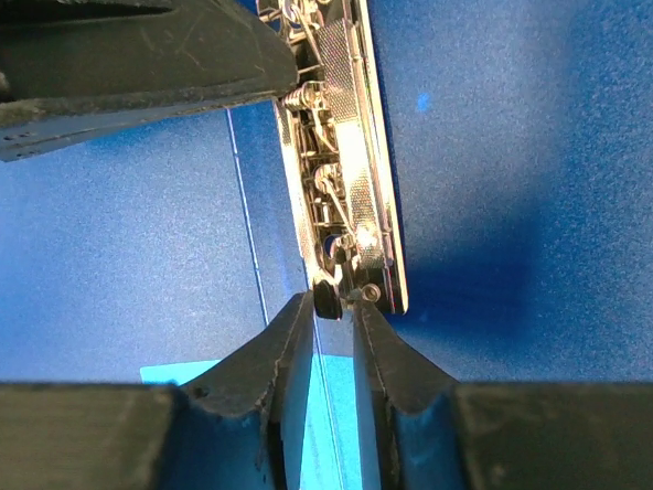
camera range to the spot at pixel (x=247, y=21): 12.8 centimetres
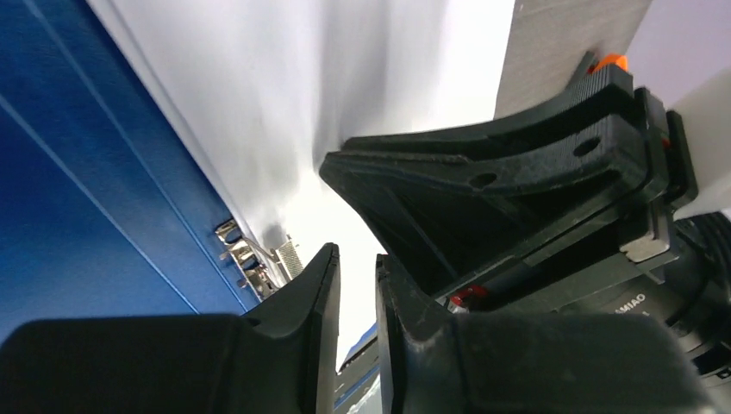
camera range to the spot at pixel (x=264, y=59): 13.5 centimetres
